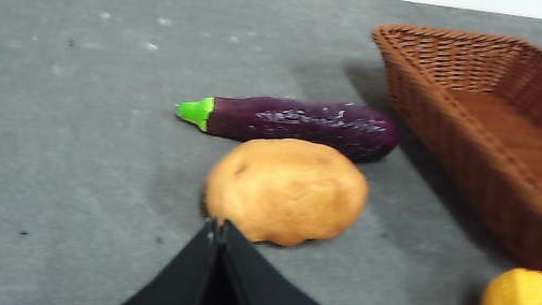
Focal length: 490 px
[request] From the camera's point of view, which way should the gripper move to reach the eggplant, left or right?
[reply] right
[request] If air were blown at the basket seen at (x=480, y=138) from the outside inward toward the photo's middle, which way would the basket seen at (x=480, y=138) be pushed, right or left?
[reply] left
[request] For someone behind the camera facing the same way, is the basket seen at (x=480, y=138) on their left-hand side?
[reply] no
